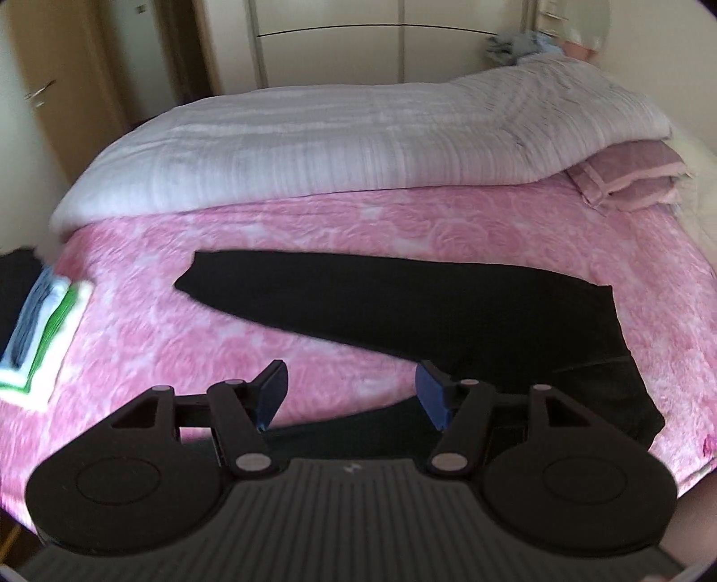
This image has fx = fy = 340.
1. How far does point (542, 143) lie from the point of view of this shot in cm? Just the number.
72.9
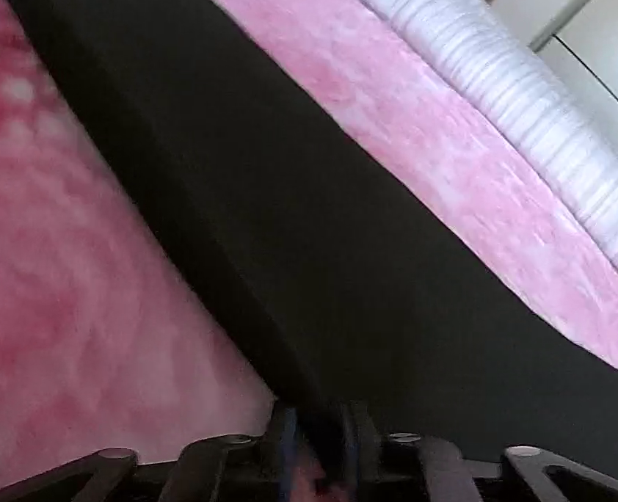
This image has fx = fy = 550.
2. How far does point (340, 12) lie from the point of view of this shot in cm? Just the number.
65.2
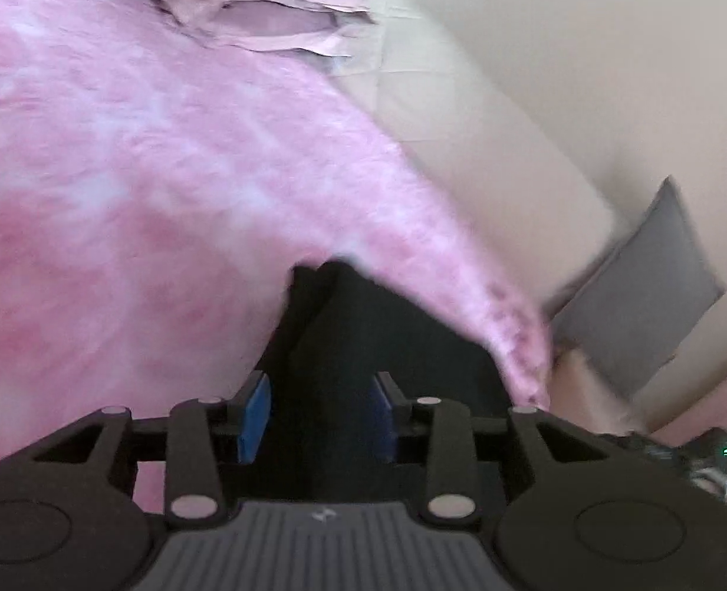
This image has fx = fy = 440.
3. How far does point (56, 127) lie from the point of view of this shot in cm? Just the number.
26.6
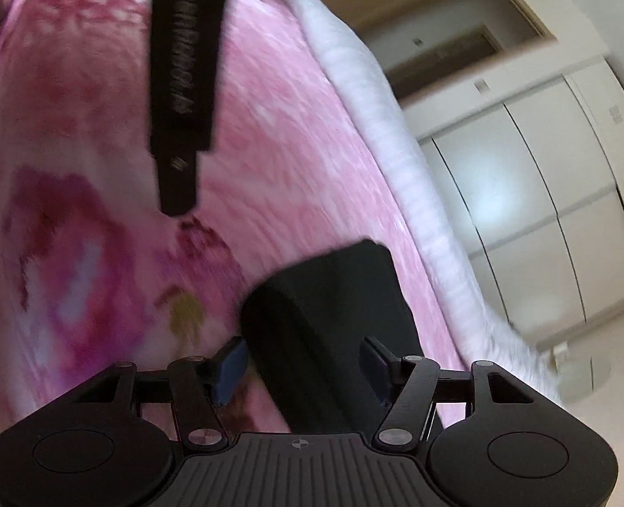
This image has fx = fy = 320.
4. How far does point (191, 238) lie from the point of view of this shot in cm? Just the number.
18.5
